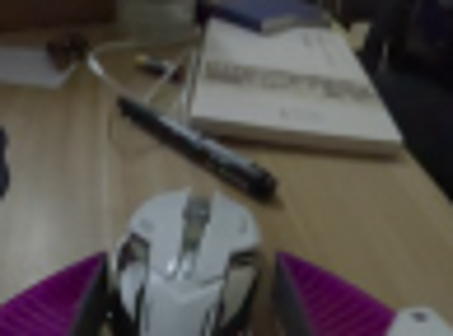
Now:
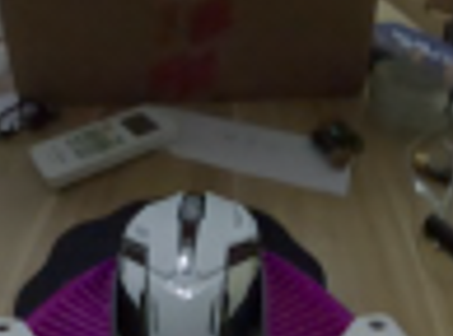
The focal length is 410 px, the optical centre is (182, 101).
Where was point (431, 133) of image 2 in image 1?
[175, 42]
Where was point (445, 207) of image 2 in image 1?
[154, 94]
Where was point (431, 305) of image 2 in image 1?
[103, 168]
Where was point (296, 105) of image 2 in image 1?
[52, 31]
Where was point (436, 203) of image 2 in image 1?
[145, 90]
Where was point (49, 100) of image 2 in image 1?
out of view
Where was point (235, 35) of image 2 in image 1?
out of view
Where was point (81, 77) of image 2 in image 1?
out of view
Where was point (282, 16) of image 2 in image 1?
out of view
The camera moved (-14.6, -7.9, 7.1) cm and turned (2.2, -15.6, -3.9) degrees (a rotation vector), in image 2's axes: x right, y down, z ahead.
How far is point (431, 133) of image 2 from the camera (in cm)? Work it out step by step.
Same point in image 1: (175, 42)
Lens distortion: too large to triangulate
Estimated depth ≈ 37.7 cm
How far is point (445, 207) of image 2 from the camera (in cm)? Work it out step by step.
Same point in image 1: (154, 94)
Lens distortion: too large to triangulate
Estimated depth ≈ 27.8 cm
